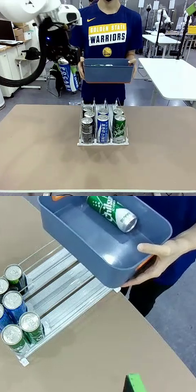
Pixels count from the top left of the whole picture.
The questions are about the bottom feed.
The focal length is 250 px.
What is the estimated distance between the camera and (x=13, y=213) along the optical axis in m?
0.906

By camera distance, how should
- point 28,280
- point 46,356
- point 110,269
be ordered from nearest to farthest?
point 110,269 < point 46,356 < point 28,280

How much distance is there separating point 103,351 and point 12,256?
0.439 meters

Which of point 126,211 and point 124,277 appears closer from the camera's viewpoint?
point 124,277

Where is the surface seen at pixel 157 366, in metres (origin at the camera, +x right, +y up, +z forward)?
(0.179, -0.209, 0.715)

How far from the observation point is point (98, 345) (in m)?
0.723

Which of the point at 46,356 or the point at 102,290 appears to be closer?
the point at 46,356

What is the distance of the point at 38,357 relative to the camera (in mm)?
690

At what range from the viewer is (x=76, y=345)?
71.6 cm

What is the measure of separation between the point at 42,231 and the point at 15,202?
0.202 metres

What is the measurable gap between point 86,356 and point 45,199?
44.0 centimetres

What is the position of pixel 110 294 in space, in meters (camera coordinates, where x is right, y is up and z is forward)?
(0.040, 0.000, 0.795)

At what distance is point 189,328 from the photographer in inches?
69.67

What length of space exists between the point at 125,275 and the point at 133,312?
27.4cm

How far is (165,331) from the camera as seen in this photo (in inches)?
68.65

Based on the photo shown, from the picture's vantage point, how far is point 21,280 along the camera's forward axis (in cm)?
67.6

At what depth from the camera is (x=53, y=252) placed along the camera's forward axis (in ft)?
2.763
